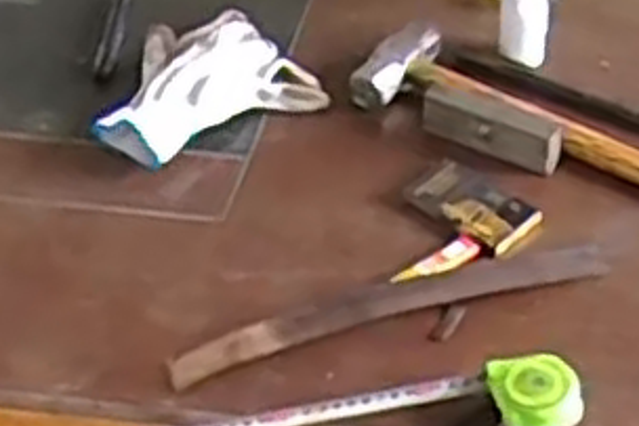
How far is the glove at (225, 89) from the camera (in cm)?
116.7
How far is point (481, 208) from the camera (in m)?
1.045
